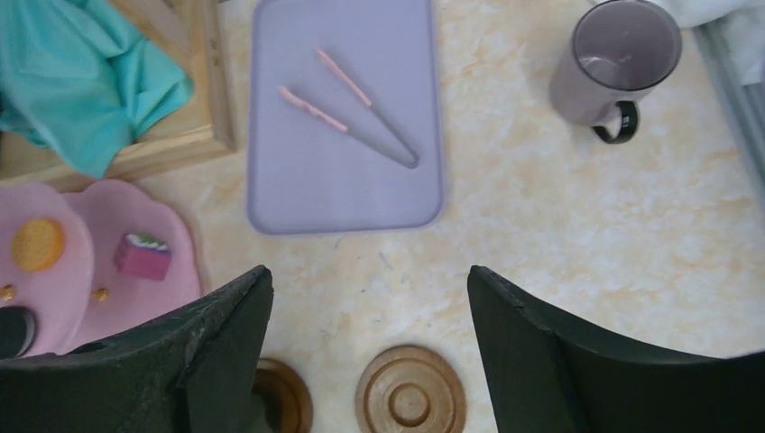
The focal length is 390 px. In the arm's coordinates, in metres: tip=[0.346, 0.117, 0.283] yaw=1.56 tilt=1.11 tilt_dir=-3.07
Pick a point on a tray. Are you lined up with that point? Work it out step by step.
Tray: at (325, 187)
Where the gripper would land if lowered straight down: (416, 298)
Gap right in the image ~ -0.099 m
Gap up in the image ~ 0.121 m
Image right, in the arm's axes = (cos(yaw), sin(yaw)) = (cos(1.56), sin(1.56)) = (0.011, 1.000)
Image up, in the arm's axes = (-sin(yaw), cos(yaw)) = (-1.000, 0.011)
Move = gap right * image right + gap up * image up = -0.099 * (0.011, 1.000) + 0.121 * (-1.000, 0.011) = (-0.122, -0.098) m
Target = tip + move = (0.346, 0.117) + (-0.122, -0.098) = (0.224, 0.019) m
Length of the move = sqrt((-0.122)**2 + (-0.098)**2) = 0.156 m
Lined up (within 0.02 m)? 0.156 >= 0.02, so no
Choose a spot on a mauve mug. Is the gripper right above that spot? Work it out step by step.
Mauve mug: at (620, 59)
Where the gripper would land if lowered straight down: (416, 298)
Gap right in the image ~ 0.214 m
Gap up in the image ~ 0.236 m
Image right, in the arm's axes = (cos(yaw), sin(yaw)) = (cos(1.56), sin(1.56)) = (0.011, 1.000)
Image up, in the arm's axes = (-sin(yaw), cos(yaw)) = (-1.000, 0.011)
Move = gap right * image right + gap up * image up = 0.214 * (0.011, 1.000) + 0.236 * (-1.000, 0.011) = (-0.234, 0.217) m
Target = tip + move = (0.346, 0.117) + (-0.234, 0.217) = (0.112, 0.334) m
Length of the move = sqrt((-0.234)**2 + 0.217**2) = 0.319 m
Lined up (within 0.02 m)? 0.319 >= 0.02, so no
